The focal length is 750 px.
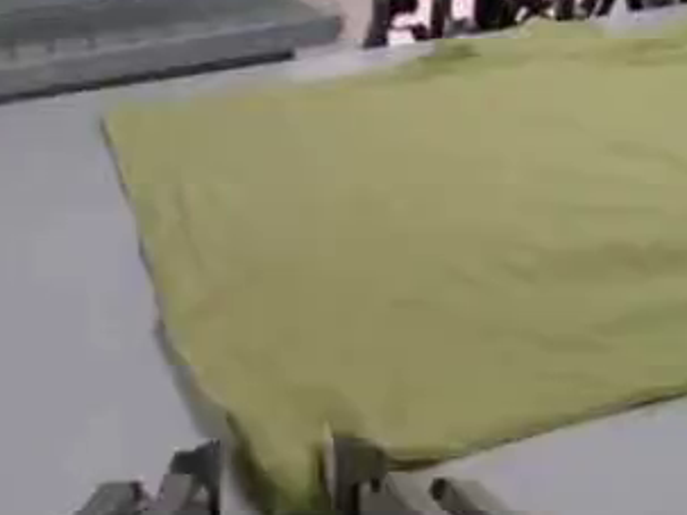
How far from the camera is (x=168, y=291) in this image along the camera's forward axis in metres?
0.318

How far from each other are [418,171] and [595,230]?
0.351ft

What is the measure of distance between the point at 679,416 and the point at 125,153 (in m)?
0.346

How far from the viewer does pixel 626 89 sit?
0.548m

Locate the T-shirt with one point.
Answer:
[572,221]

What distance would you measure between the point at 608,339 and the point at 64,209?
0.281 meters

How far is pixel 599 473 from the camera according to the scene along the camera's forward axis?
0.229 meters

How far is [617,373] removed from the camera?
0.269m

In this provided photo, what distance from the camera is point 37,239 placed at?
0.369 meters

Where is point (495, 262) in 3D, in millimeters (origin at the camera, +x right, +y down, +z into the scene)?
(64, 2, 339)

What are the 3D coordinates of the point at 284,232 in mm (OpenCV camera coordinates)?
(-30, -12, 367)

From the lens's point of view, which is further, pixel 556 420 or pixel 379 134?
pixel 379 134

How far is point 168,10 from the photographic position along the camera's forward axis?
1239 mm

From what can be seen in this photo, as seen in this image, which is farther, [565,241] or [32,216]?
[32,216]

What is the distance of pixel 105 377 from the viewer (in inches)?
10.47

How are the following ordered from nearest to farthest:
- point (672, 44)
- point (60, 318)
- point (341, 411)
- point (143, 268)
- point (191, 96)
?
point (341, 411), point (60, 318), point (143, 268), point (191, 96), point (672, 44)

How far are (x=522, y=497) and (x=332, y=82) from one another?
1.422ft

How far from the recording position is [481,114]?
20.12 inches
